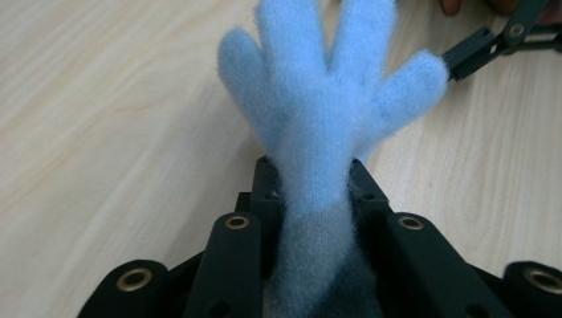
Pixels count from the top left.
### What's the distance from my viewpoint to pixel (28, 32) (cm)?
~15.2 centimetres

### Tell me which of pixel (479, 179) and pixel (130, 167) is more distant from the lens.
pixel (479, 179)

### Ranking pixel (94, 219) and pixel (285, 228) by distance from the camera, which comes out farther?
pixel (94, 219)

### quick check: pixel (115, 81) or pixel (442, 43) closer to cam?
pixel (115, 81)

### how far between pixel (479, 179) and pixel (130, 167)
Report lengths in cm.
~17.7 centimetres

### Estimate how far pixel (28, 32) lies from pixel (115, 81) in the physical scene. Report lengths in cm.
~5.6 centimetres

### Please determine how far apart pixel (285, 228) and pixel (94, 219) are. Report lengths in cm.
~9.0 centimetres

